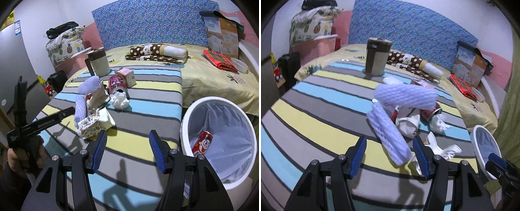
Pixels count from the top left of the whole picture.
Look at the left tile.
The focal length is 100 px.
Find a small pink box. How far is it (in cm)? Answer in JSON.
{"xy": [126, 76], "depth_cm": 30.1}
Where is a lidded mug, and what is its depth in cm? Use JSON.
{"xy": [98, 63], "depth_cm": 41.2}
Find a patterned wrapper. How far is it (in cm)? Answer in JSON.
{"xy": [92, 124], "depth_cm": 18.6}
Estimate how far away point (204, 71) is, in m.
0.451
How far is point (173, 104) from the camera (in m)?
0.230
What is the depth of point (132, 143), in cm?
18.3
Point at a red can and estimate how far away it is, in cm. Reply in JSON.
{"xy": [202, 144], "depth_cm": 22.5}
